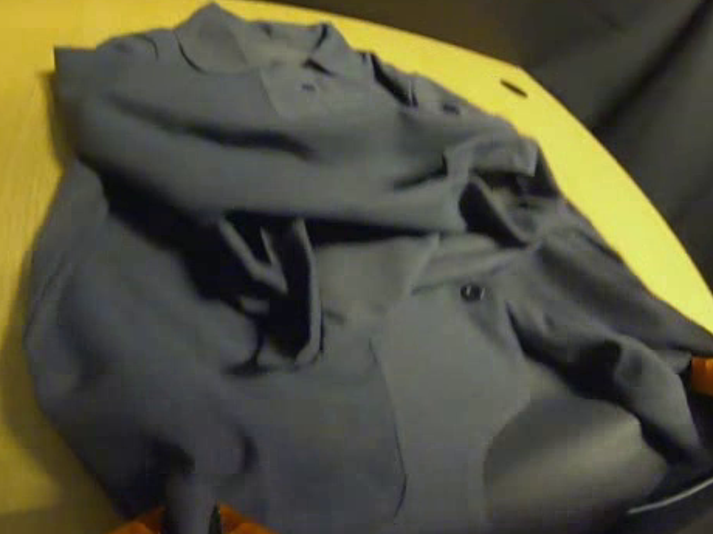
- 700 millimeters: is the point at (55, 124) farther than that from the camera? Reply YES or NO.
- NO
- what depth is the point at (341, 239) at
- 275 millimeters
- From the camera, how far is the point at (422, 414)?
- 227 millimeters
